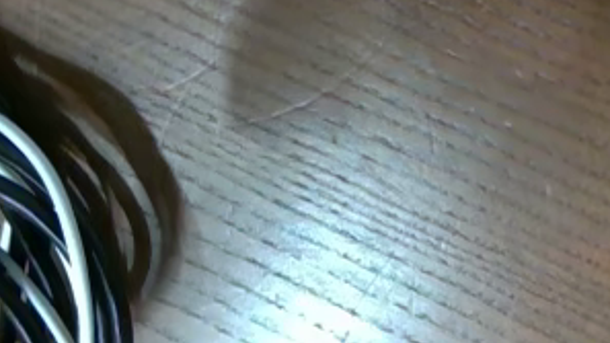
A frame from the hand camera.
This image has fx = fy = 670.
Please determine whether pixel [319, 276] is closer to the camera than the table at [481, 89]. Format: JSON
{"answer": false}
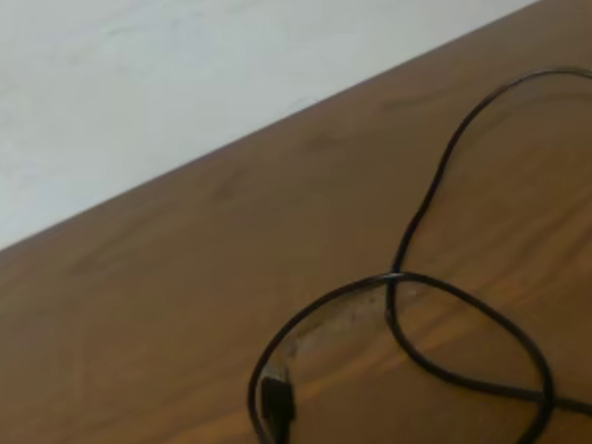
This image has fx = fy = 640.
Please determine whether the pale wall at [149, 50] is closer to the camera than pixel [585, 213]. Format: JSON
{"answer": false}
